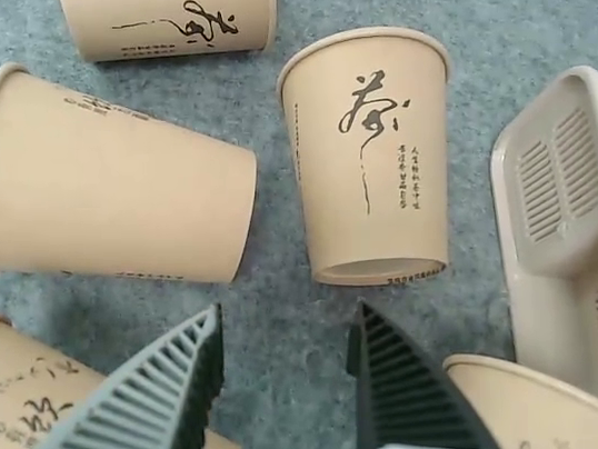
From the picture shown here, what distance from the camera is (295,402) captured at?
0.612 ft

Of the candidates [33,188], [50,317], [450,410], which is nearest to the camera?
[450,410]

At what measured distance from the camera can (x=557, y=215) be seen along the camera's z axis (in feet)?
0.65

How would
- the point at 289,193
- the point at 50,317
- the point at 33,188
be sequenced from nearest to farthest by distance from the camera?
the point at 33,188 < the point at 50,317 < the point at 289,193

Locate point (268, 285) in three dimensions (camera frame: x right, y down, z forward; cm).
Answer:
(-1.2, 2.5, 20.2)

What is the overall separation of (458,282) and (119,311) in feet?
0.46

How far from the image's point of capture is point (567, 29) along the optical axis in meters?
0.30

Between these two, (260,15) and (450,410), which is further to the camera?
(260,15)

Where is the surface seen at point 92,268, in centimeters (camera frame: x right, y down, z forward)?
(-6.6, 1.4, 15.9)

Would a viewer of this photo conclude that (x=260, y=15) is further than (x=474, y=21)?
No

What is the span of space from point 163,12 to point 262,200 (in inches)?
3.30

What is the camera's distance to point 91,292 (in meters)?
0.19

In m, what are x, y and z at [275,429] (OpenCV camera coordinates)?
(-0.009, 0.075, 0.181)

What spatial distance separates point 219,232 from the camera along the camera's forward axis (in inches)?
6.33

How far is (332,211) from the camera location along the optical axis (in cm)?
18.0

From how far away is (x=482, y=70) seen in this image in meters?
0.27

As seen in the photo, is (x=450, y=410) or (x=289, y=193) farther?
(x=289, y=193)

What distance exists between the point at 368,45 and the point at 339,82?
0.054ft

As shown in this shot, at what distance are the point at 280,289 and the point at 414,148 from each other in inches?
2.96

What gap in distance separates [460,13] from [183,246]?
0.21 meters

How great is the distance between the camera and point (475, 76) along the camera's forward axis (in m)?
0.27

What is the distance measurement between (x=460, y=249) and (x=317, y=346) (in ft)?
0.27

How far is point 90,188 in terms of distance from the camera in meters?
0.14
